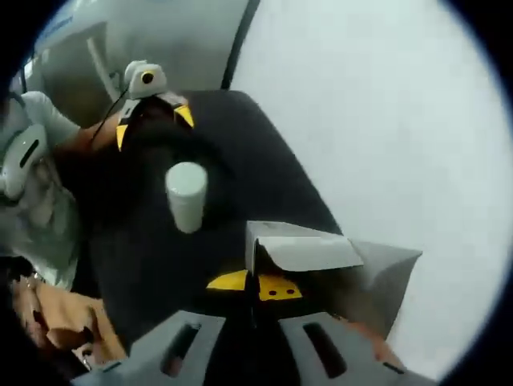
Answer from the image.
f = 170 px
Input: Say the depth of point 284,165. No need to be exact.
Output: 22 inches
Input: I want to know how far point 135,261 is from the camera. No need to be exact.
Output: 11 inches
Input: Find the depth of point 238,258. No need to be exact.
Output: 14 inches
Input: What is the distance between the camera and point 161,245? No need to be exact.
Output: 12 inches
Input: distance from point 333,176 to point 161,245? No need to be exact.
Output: 20 inches
